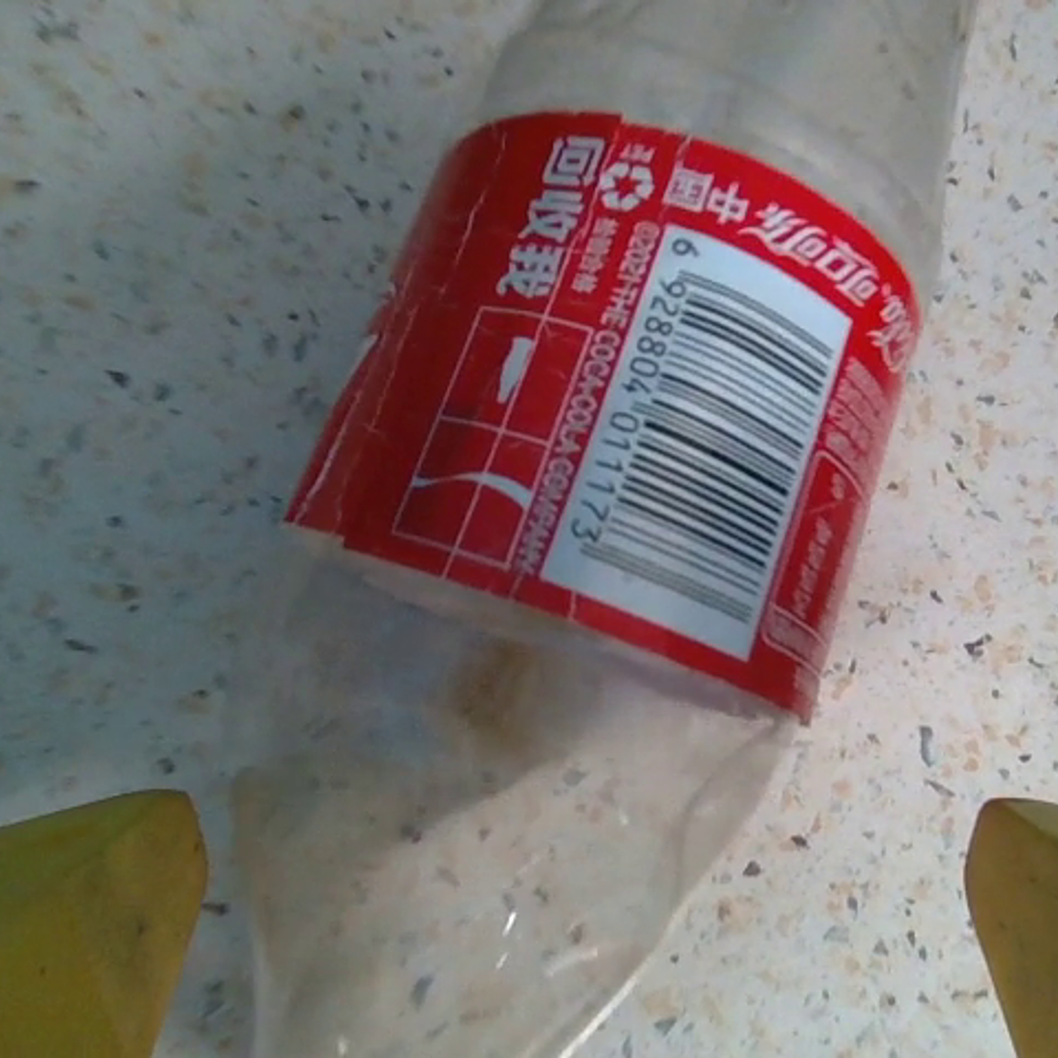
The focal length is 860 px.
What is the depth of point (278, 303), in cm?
13.1
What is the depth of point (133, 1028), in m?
0.081
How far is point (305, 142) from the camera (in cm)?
13.6
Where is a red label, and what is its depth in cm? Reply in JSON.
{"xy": [611, 417], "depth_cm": 7.4}
